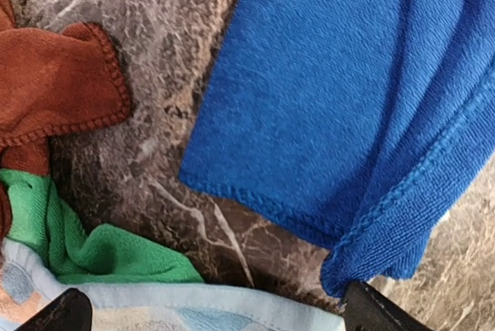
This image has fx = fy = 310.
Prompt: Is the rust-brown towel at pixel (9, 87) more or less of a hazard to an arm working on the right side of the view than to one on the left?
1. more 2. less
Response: 2

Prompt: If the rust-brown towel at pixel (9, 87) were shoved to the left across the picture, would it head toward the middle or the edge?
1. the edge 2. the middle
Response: 1

